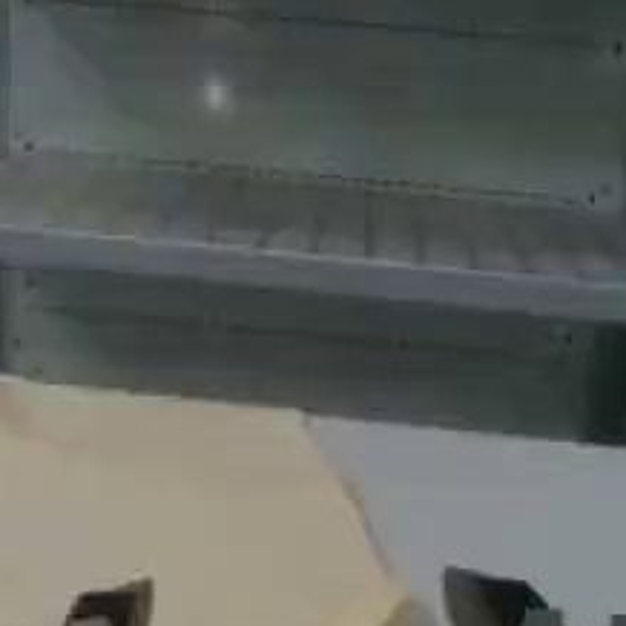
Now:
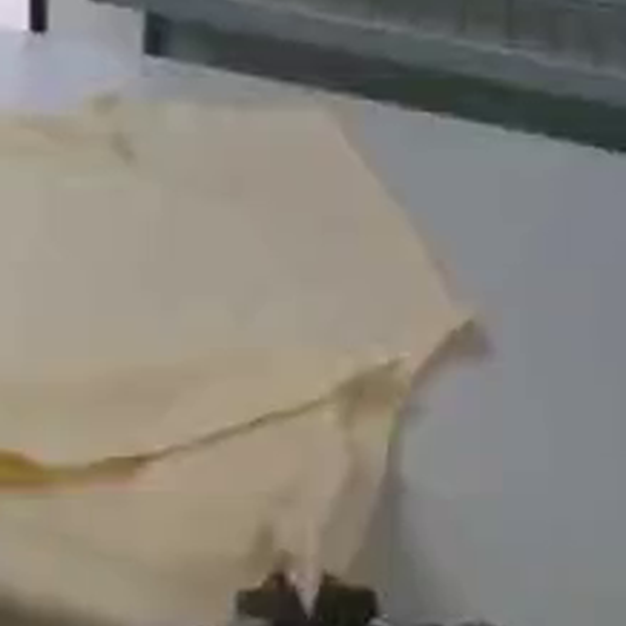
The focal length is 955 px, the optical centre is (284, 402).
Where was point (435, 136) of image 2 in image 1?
[250, 452]
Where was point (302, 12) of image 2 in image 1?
[130, 241]
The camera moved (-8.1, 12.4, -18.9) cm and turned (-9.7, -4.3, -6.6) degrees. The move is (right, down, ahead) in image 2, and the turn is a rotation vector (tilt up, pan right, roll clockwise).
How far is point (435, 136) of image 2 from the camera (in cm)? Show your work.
Match in image 1: (250, 452)
Lens distortion: small
Corrected for the turn = (250, 452) rotated by (9.7, 4.3, 6.6) degrees = (326, 290)
Shift in y = 290 - 136 = 154 px
Pixels from centre = 290 - 402 = -112 px
Depth = (focal length * move down - pixels from centre * move ahead) / shift = (955 * 12.4 - (-112) * (-18.9)) / 154 = (11842 - 2116.8) / 154 = 9725.2 / 154 = 63.2 cm
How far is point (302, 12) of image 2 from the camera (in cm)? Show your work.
Match in image 1: (130, 241)
Lens distortion: small
Corrected for the turn = (130, 241) rotated by (9.7, 4.3, 6.6) degrees = (227, 57)
Shift in x = 227 - 302 = -75 px
Pixels from centre = 227 - 284 = -57 px
Depth = (focal length * move right - pixels from centre * move ahead) / shift = (955 * (-8.1) - (-57) * (-18.9)) / (-75) = (-7735.5 - 1077.3) / (-75) = -8812.8 / (-75) = 117.5 cm
